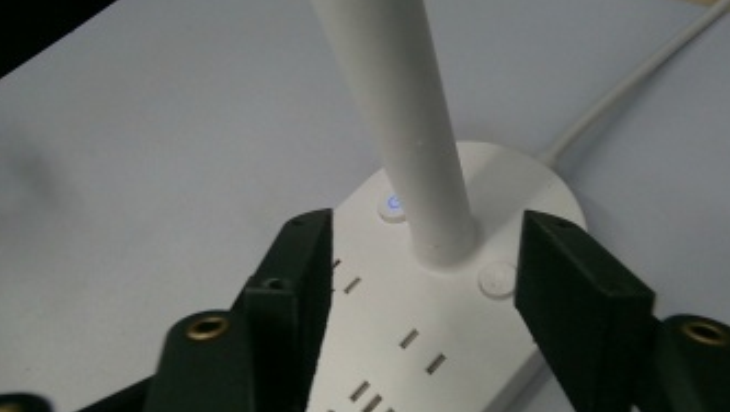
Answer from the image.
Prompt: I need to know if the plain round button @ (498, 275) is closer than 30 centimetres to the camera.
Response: yes

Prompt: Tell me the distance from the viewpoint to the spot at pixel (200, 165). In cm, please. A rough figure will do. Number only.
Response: 30

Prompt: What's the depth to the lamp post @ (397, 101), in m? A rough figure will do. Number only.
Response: 0.11

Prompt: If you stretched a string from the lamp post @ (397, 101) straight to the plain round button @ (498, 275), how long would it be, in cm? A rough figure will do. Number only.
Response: 8

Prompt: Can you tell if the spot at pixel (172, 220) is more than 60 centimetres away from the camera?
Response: no

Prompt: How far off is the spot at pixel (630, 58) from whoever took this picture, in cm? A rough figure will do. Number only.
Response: 24

